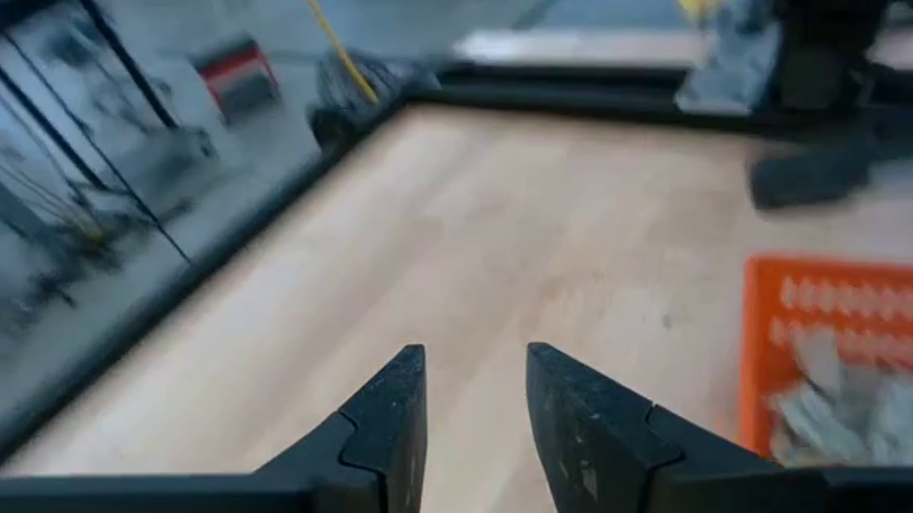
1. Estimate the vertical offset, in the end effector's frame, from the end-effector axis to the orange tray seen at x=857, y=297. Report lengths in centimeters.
3.0 cm down
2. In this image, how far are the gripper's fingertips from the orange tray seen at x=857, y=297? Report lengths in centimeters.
~20.8 cm
